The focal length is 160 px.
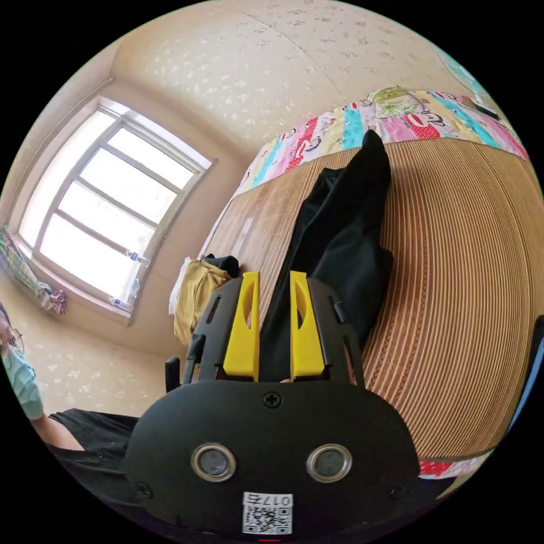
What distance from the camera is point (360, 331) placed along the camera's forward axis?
242 mm

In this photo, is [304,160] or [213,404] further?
[304,160]

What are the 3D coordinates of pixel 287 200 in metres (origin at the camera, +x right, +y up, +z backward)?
(0.067, 0.324, -0.616)

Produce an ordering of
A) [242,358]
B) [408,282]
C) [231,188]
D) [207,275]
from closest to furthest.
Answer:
[242,358] → [408,282] → [207,275] → [231,188]

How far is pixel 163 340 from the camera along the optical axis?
4.481ft

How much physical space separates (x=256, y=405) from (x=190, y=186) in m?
1.948

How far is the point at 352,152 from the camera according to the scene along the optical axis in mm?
472

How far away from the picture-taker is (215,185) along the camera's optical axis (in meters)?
1.511

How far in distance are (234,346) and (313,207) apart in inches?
18.25

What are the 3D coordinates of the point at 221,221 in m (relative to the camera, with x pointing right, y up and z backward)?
(-0.365, 0.410, -1.073)

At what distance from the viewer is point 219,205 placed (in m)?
1.563

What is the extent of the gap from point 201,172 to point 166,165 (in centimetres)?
46.8

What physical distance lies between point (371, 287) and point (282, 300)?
0.211 metres

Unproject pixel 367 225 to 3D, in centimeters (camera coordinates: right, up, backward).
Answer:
(21.2, 11.7, -30.3)

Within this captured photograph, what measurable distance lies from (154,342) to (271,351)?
1616mm

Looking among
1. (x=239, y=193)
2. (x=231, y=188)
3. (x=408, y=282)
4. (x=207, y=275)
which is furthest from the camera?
(x=231, y=188)

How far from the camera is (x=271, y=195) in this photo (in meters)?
0.734

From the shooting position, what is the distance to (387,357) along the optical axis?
217 mm

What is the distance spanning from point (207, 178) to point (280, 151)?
91.3 cm

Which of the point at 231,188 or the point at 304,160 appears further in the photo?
the point at 231,188

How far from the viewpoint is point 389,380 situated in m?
0.195

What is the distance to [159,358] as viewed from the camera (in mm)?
1331

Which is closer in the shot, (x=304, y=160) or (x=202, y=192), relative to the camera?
(x=304, y=160)
